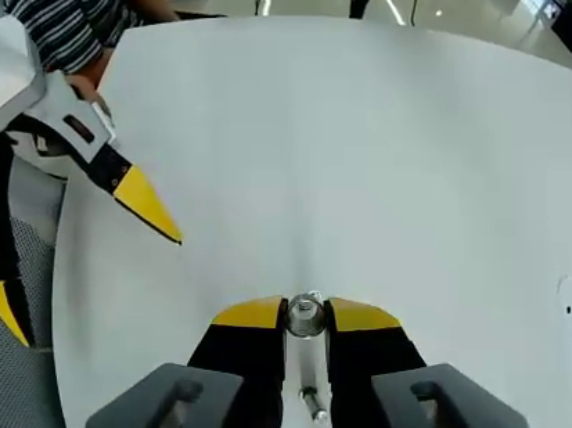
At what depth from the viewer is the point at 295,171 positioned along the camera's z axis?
278 mm

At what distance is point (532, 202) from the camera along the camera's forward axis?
28.7 cm

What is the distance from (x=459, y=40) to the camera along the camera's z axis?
1.272 feet

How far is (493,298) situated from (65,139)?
15.01 inches

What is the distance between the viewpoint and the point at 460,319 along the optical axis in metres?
0.232

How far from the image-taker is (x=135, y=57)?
1.075 feet

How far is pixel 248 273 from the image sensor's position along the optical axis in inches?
9.40

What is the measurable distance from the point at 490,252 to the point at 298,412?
24.8 centimetres

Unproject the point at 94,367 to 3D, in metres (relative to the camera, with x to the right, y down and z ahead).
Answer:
(-0.165, 0.140, 0.190)

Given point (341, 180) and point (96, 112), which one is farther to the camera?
point (341, 180)

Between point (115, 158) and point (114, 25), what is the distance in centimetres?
61.3

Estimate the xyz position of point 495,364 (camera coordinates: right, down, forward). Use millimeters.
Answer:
(207, 162, 212)

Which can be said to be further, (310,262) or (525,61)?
(525,61)

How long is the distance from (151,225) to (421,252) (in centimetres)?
23.0

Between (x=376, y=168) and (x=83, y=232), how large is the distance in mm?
300

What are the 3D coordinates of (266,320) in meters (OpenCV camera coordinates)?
(-0.007, 0.036, 0.094)

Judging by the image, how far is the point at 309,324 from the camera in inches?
4.43

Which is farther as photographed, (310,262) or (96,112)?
(310,262)

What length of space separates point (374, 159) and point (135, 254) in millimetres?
250

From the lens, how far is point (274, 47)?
0.344 meters

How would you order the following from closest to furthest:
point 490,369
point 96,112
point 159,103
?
1. point 96,112
2. point 490,369
3. point 159,103

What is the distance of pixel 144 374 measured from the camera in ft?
0.642

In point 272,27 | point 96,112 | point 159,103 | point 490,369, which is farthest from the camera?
point 272,27
